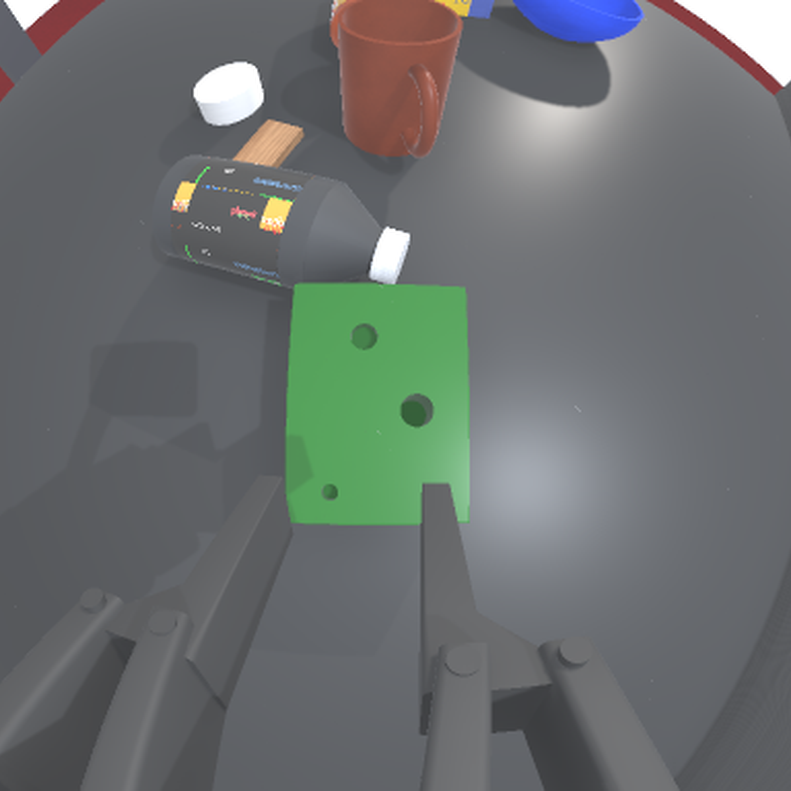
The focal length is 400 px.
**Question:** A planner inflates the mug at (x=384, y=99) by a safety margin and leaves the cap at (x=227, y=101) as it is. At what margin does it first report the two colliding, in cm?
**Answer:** Approximately 7.7 cm

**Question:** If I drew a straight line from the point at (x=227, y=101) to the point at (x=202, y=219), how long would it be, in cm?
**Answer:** Approximately 14.7 cm

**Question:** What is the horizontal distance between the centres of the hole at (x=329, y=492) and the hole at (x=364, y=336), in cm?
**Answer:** Approximately 7.3 cm

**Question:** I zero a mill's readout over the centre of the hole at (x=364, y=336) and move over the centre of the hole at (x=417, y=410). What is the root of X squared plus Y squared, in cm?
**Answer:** Approximately 4.2 cm

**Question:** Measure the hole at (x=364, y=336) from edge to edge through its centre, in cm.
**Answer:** Approximately 1.3 cm

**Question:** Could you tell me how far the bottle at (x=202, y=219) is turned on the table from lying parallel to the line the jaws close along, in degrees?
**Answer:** Approximately 17°

